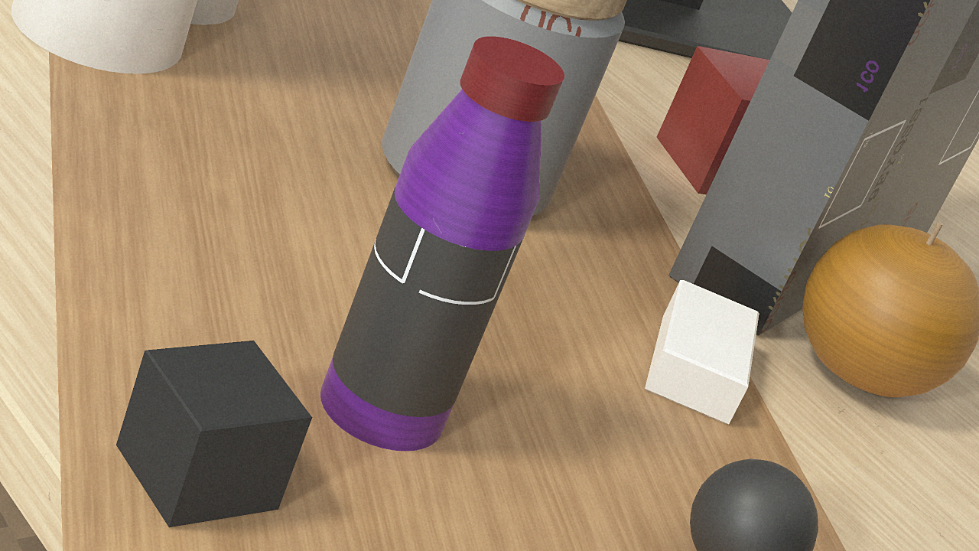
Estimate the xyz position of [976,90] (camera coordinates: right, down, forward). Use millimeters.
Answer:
(227, -86, 819)

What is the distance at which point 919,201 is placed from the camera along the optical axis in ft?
2.806

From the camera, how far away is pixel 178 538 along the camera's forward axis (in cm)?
52.0

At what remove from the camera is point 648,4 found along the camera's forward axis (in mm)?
1030

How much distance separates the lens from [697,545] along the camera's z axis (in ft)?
1.928

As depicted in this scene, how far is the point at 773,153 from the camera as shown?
0.727m

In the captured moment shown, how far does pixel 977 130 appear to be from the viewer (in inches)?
34.20

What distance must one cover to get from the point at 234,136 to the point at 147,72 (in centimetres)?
5.4

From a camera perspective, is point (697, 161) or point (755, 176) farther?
point (697, 161)

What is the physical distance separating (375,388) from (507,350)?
0.333 feet

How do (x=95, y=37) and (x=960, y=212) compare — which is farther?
(x=960, y=212)

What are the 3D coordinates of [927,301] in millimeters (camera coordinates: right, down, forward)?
(175, 10, 703)

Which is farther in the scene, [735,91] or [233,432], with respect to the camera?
[735,91]

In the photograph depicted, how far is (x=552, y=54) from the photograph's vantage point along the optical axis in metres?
0.709

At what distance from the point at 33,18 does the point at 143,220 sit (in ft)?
0.454

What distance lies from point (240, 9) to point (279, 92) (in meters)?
0.080

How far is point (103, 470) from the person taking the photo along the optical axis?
1.752 feet

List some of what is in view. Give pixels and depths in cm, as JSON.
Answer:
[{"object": "bottle", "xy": [443, 252], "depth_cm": 55.4}]
